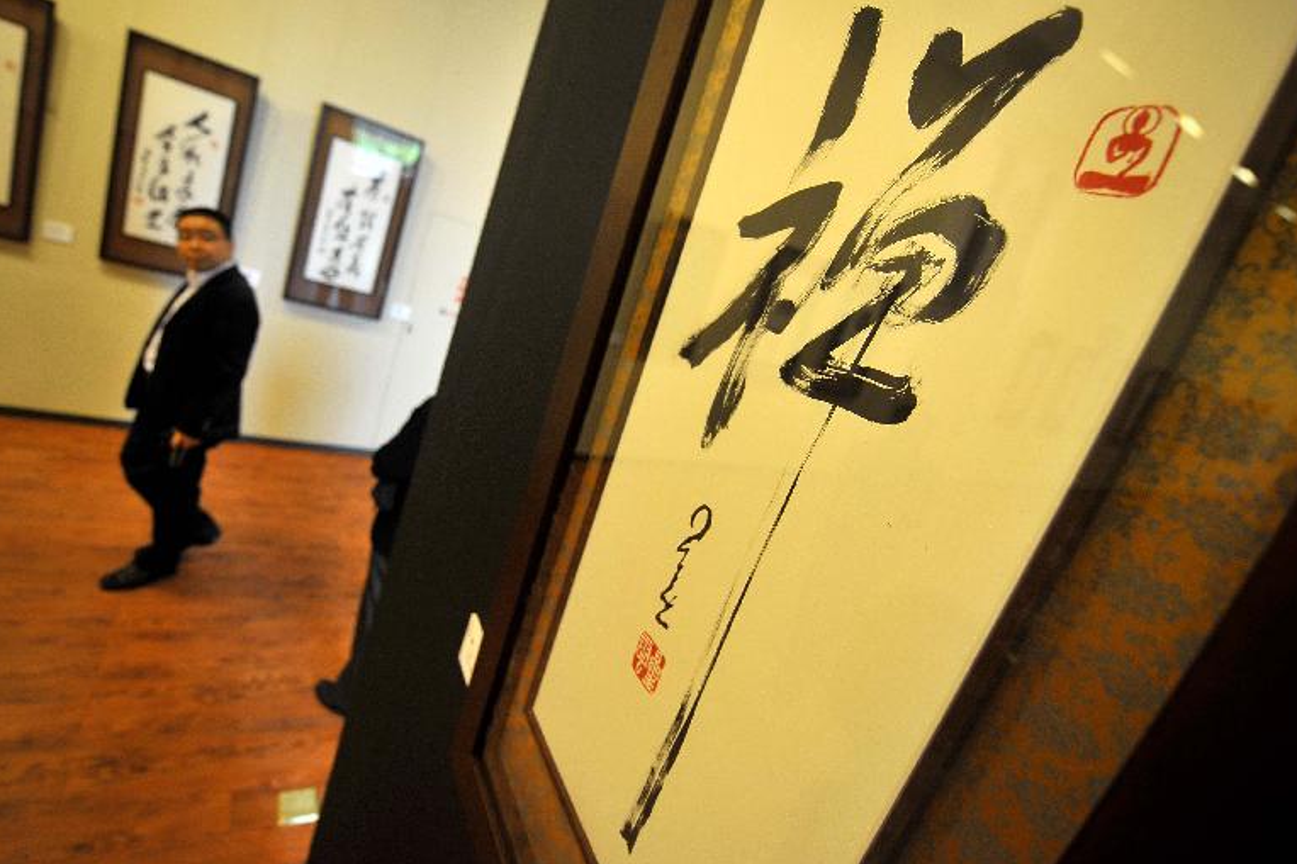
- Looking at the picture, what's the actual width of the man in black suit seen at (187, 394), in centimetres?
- approx. 49 cm
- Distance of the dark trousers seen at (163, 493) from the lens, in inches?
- approx. 136 in
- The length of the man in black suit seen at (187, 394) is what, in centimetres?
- approx. 166 cm
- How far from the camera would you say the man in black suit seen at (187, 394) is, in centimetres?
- approx. 325 cm
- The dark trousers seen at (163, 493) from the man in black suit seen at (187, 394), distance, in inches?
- approx. 21 in
